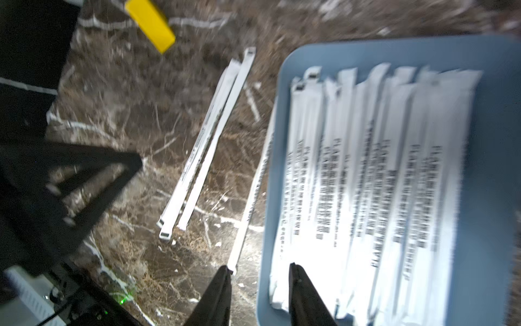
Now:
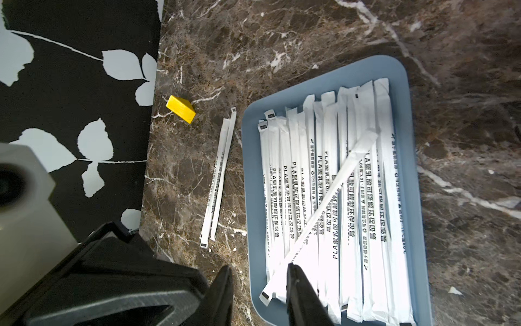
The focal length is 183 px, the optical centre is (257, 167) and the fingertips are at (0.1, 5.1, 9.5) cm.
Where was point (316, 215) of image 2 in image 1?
[357, 214]
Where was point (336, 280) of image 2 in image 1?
[369, 291]
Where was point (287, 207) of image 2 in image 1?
[318, 200]
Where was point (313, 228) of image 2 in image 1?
[348, 229]
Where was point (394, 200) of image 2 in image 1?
[452, 209]
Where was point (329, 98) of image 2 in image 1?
[406, 75]
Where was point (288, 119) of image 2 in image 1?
[342, 88]
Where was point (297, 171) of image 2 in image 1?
[339, 157]
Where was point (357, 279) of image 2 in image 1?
[392, 289]
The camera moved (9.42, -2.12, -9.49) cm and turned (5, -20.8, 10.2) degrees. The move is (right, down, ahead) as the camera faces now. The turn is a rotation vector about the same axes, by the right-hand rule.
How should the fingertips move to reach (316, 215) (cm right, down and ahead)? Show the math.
Match in image 1: (357, 214)
Lens distortion: small
With the camera's turn undone = (357, 214) rotated by (-5, 20.8, -10.2) degrees = (489, 219)
Shift in x = 489 - 316 = 173 px
Pixels from centre = 489 - 257 = 232 px
Depth = (focal length · move right - pixels from centre · move ahead) / shift = (183 · 9.42 - 232 · (-9.49)) / 173 = (1723.86 - (-2201.68)) / 173 = 3925.54 / 173 = 22.7 cm
Right of the camera ≈ 7.3 cm
Down from the camera ≈ 5.6 cm
From the fingertips = (right, down, depth) - fingertips = (7.3, 5.6, 22.7) - (0.1, 5.1, 9.5) = (7.2, 0.5, 13.2) cm
Is that point where the fingertips would close? no
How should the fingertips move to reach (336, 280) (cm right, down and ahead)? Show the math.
Match in image 1: (369, 291)
Lens distortion: small
With the camera's turn undone = (369, 291) rotated by (-5, 20.8, -10.2) degrees = (551, 339)
Shift in x = 551 - 336 = 215 px
Pixels from centre = 551 - 257 = 294 px
Depth = (focal length · move right - pixels from centre · move ahead) / shift = (183 · 9.42 - 294 · (-9.49)) / 215 = (1723.86 - (-2790.06)) / 215 = 4513.92 / 215 = 21.0 cm
Right of the camera ≈ 9.1 cm
Down from the camera ≈ 12.1 cm
From the fingertips = (right, down, depth) - fingertips = (9.1, 12.1, 21.0) - (0.1, 5.1, 9.5) = (9.0, 7.0, 11.5) cm
Is that point where the fingertips would close? no
